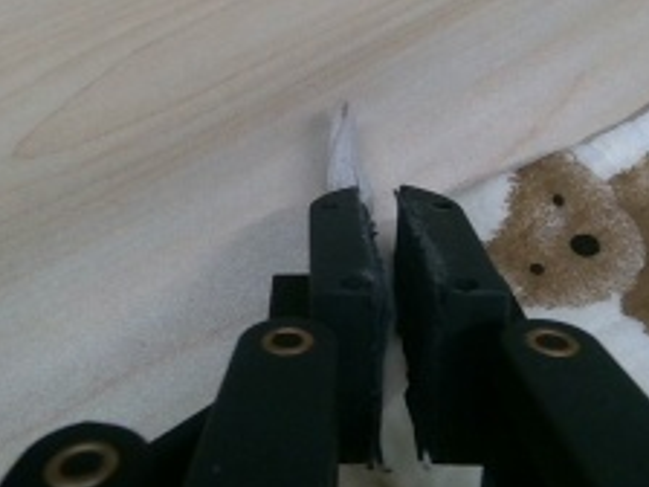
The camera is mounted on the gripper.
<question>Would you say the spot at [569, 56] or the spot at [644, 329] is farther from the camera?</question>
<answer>The spot at [569, 56].</answer>
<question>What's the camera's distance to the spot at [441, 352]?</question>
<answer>~77 mm.</answer>
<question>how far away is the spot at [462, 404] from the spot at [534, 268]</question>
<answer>~46 mm.</answer>
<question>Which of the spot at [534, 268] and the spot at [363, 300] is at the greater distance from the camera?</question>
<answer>The spot at [534, 268].</answer>
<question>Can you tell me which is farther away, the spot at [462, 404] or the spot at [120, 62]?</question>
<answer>The spot at [120, 62].</answer>
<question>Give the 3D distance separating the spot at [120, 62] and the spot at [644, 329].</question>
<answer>~115 mm.</answer>
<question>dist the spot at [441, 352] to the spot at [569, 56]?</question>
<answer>~87 mm.</answer>
